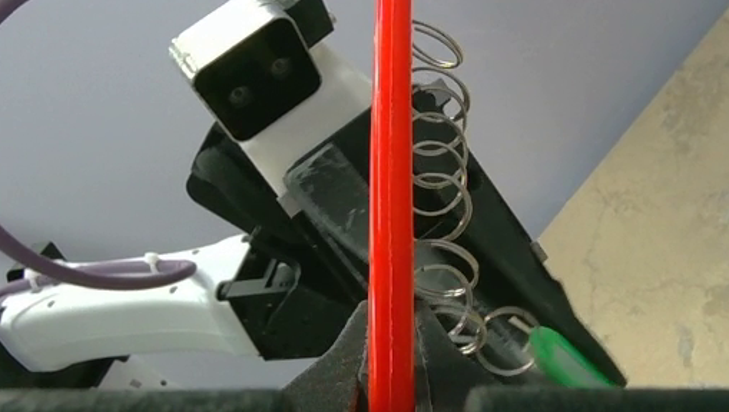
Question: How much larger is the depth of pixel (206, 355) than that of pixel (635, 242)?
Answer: 11.6 inches

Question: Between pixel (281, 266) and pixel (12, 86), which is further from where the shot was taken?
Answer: Pixel (12, 86)

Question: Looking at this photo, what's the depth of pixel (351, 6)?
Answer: 26.4 inches

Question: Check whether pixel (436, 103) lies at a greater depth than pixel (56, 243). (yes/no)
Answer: No

